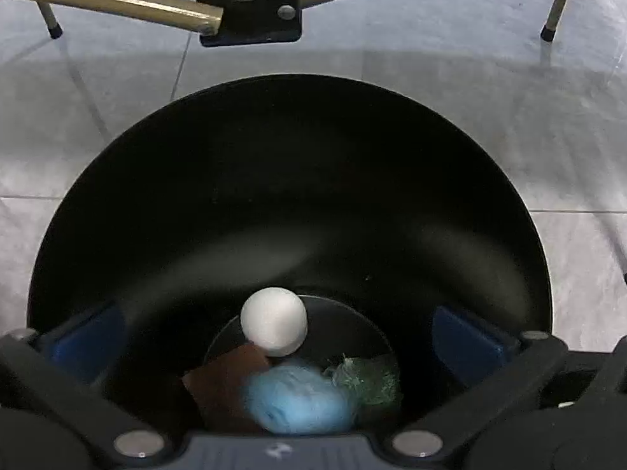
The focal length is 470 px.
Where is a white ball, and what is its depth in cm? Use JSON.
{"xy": [275, 318], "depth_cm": 41.0}
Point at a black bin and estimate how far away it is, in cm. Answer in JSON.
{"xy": [289, 193], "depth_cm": 31.1}
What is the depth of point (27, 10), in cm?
78.8
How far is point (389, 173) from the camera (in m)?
0.27
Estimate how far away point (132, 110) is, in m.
0.61
